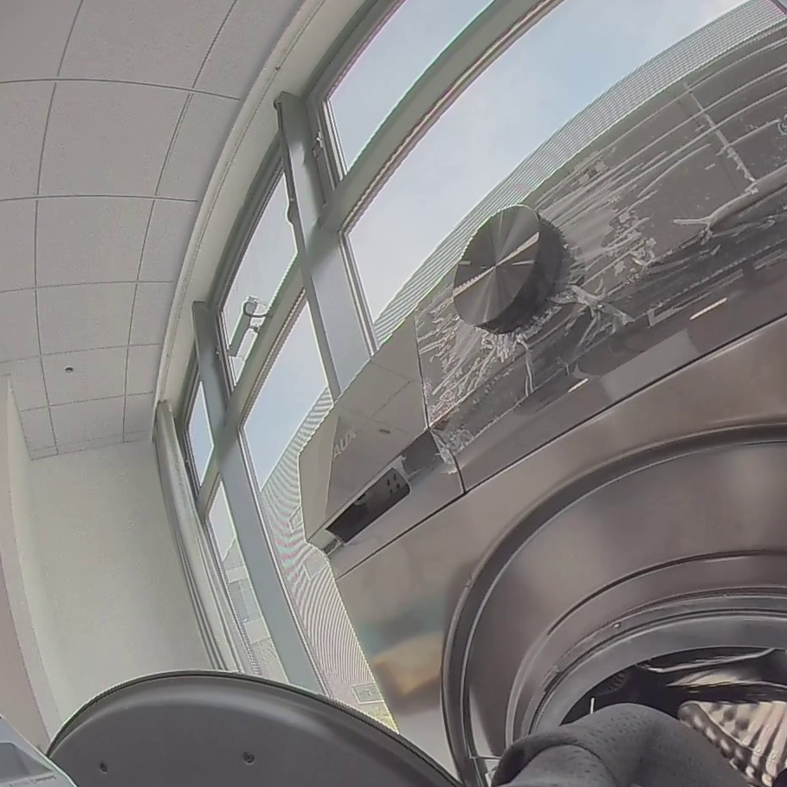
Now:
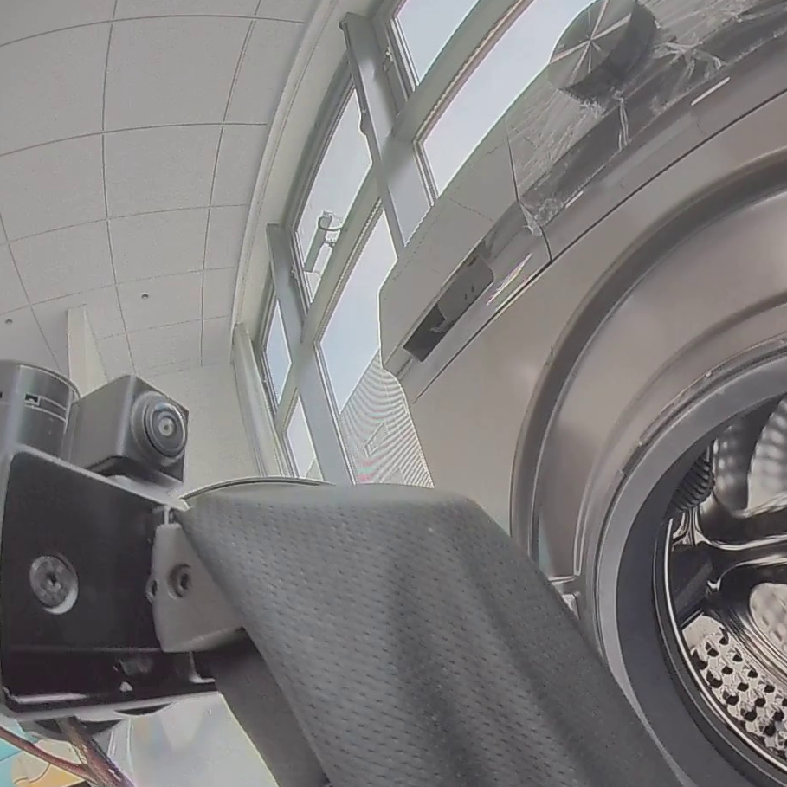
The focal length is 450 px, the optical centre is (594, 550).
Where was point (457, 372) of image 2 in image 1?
[380, 565]
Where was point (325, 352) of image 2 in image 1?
[247, 437]
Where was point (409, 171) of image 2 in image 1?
[334, 263]
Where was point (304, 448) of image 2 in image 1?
[226, 532]
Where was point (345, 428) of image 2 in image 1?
[267, 512]
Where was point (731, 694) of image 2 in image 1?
out of view
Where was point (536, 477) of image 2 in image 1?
[464, 672]
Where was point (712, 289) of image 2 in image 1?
[618, 544]
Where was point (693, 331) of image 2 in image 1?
[601, 577]
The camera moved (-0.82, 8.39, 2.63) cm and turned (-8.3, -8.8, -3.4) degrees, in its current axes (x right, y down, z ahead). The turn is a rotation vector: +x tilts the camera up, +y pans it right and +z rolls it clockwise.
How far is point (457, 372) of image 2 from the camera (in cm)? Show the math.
In image 1: (380, 565)
Lens distortion: too large to triangulate
Depth ~ 29.7 cm
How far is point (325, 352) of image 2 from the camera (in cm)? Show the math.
In image 1: (247, 437)
Lens distortion: too large to triangulate
Depth ~ 215.6 cm
